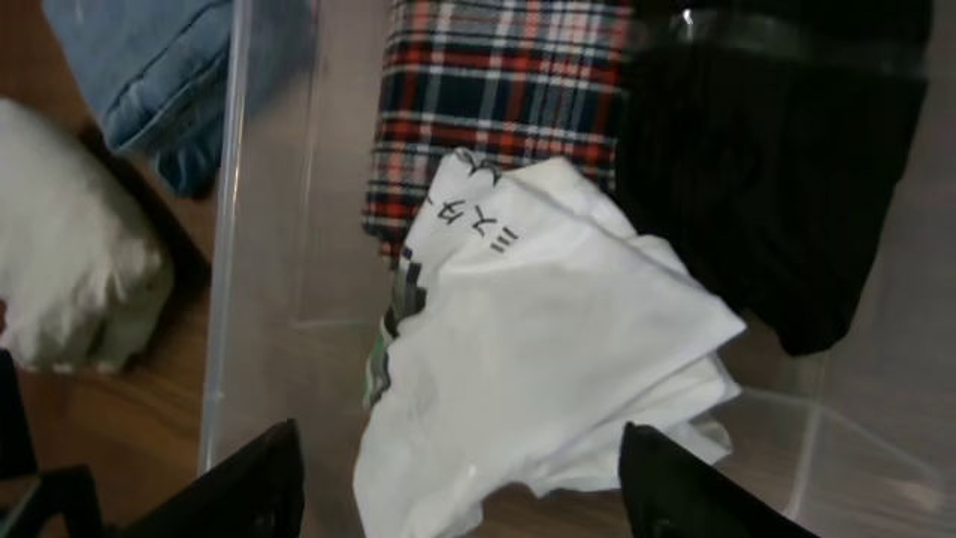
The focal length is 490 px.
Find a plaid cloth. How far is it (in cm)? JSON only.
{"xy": [502, 73], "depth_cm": 23.3}
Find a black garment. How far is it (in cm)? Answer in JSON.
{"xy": [765, 139], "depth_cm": 17.4}
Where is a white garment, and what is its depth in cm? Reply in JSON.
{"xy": [84, 260], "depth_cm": 33.9}
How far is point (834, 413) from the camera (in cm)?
24.4
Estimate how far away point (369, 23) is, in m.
0.325
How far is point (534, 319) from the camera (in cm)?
20.1
